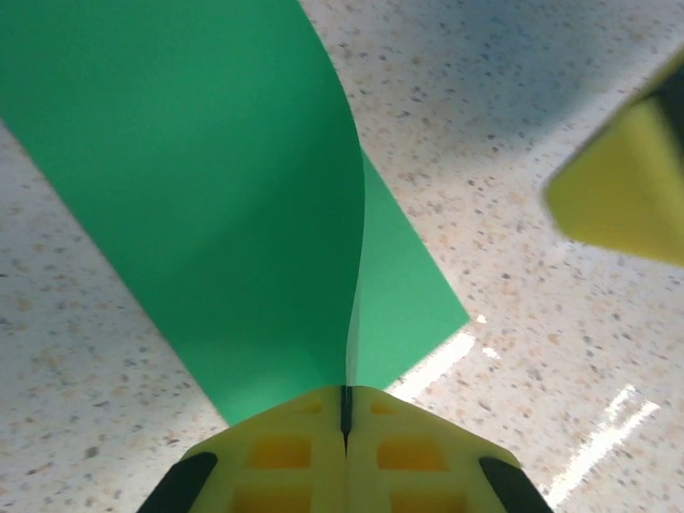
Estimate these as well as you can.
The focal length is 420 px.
The point at 126,214 or the point at 597,207, farther from camera?
Answer: point at 126,214
Can you tell me whether the point at 378,466 or the point at 397,384 is closer to the camera?
Answer: point at 378,466
Is the point at 393,271 in excess of 28 cm from the lens? True or false?
Answer: False.
How far is the point at 309,357 from the point at 397,384? In centimetres, please. Roughly is fine. Digits only.
Answer: 4
camera to the point at 93,245 distance pls
In centimetres, please. Roughly is fine. Digits only.
Answer: 13
Compute the depth of the point at 309,357 in camera coordinates. In centimetres, please. Roughly is fine. Digits only.
Answer: 15
distance from the point at 393,271 to the point at 126,214? In centimetres, please. Roughly is fine. Digits only.
Answer: 9
